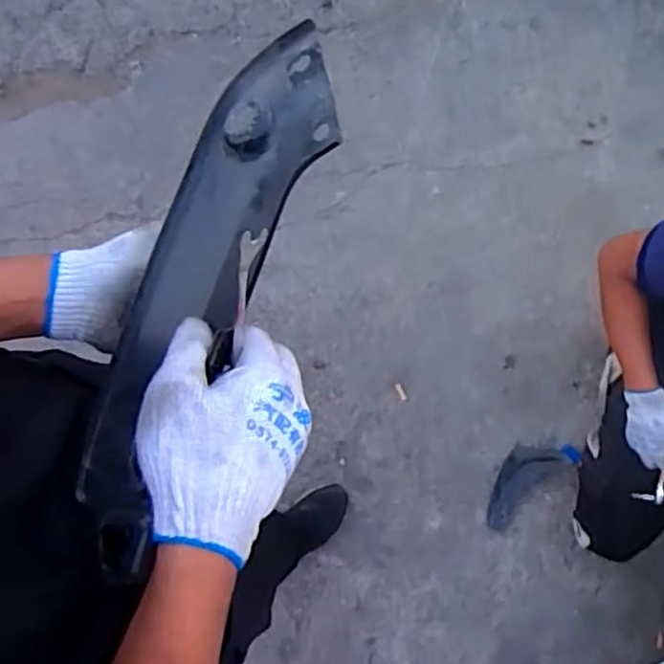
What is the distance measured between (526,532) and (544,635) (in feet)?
0.79

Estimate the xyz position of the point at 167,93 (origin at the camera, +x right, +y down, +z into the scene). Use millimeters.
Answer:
(-448, -652, 1911)

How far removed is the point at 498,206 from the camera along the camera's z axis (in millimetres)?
1842

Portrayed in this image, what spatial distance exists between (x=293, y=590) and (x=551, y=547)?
63.0 centimetres

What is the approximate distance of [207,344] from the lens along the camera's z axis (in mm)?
443

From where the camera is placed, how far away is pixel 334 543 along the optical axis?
1.71 m

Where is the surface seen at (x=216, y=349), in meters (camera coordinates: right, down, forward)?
(-0.072, 0.011, 0.437)

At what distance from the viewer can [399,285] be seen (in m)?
1.82

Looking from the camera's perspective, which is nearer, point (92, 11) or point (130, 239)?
point (130, 239)

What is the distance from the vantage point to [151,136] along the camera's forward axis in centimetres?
185.4

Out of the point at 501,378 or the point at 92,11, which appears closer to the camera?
the point at 501,378

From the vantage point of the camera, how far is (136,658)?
1.297 ft

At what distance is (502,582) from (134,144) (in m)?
1.45

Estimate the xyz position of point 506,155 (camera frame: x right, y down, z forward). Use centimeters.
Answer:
(46.7, -47.2, 187.3)

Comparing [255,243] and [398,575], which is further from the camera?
[398,575]

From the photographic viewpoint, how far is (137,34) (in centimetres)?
200.6

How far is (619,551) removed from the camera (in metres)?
1.51

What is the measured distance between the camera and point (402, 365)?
176.5 centimetres

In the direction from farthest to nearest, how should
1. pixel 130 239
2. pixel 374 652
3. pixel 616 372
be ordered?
pixel 374 652 → pixel 616 372 → pixel 130 239

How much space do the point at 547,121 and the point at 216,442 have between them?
1748 mm

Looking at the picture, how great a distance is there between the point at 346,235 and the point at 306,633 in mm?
986

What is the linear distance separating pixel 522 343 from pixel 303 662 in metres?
0.94

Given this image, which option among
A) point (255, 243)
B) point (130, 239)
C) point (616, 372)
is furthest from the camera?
point (616, 372)
